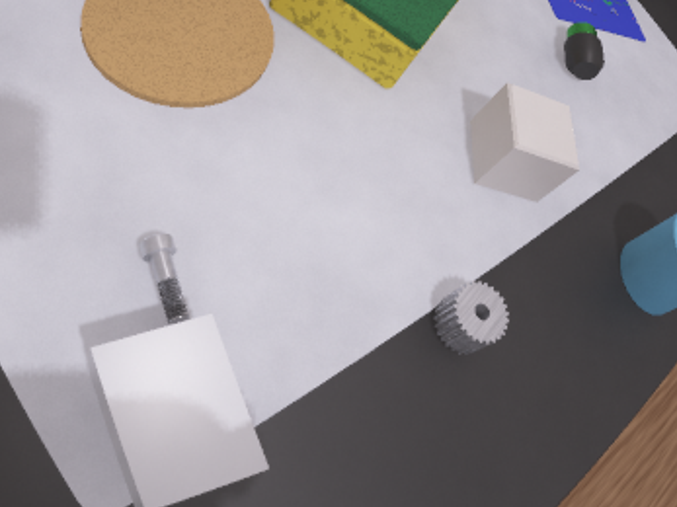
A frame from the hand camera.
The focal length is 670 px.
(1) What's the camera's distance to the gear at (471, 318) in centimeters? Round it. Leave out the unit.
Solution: 25
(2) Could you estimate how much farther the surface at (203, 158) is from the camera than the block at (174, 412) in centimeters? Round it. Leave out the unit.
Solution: 7
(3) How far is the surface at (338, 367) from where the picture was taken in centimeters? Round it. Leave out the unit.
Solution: 24
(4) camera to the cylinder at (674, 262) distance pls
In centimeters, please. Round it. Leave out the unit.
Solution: 29
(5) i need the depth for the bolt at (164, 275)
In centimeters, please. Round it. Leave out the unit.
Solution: 22
